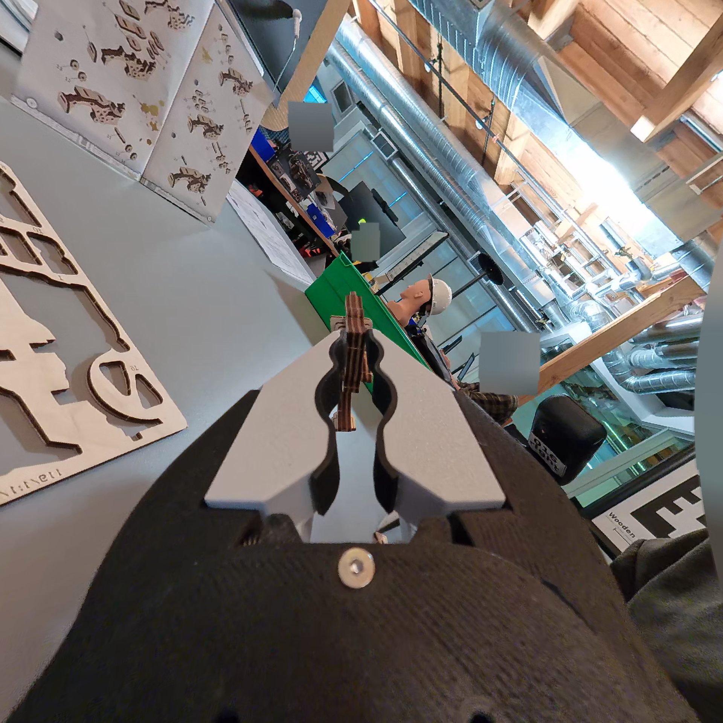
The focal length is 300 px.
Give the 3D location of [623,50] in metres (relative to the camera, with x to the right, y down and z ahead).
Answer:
(2.082, -2.467, 2.408)

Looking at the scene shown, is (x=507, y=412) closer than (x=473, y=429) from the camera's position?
No

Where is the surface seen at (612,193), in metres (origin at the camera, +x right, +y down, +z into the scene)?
(1.870, -1.250, 2.260)

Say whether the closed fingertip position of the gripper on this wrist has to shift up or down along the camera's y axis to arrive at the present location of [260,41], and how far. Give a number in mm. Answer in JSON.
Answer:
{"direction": "up", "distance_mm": 321}

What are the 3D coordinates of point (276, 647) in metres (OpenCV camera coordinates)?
(-0.012, 0.040, 0.042)

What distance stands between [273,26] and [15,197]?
333 millimetres

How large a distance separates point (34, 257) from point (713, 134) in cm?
381.5

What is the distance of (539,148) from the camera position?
3.824 m

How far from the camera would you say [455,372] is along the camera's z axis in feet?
11.881

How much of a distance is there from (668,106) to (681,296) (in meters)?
1.357

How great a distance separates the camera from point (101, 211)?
0.665 feet

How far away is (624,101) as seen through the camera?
2583 millimetres

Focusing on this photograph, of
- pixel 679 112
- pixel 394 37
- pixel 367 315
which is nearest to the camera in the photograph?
pixel 367 315

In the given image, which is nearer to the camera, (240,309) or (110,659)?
(110,659)

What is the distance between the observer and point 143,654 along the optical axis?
41 millimetres

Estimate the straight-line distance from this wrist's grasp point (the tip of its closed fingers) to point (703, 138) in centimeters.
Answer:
370.5

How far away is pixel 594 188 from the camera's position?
7.769 feet

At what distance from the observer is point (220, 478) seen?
0.068 m

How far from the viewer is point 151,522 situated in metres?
0.060

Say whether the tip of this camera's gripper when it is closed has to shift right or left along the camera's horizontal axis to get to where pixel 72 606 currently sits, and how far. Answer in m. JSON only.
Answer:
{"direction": "left", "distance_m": 0.080}

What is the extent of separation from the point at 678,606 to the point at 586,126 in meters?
3.035

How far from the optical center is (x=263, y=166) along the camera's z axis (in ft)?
6.818

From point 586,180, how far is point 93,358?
129.16 inches

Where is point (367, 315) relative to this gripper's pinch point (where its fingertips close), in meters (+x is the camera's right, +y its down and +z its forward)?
(0.010, -0.066, 0.376)

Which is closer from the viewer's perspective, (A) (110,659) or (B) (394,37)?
(A) (110,659)

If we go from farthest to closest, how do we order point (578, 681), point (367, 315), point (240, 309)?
point (367, 315)
point (240, 309)
point (578, 681)

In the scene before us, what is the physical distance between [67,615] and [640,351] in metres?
4.540
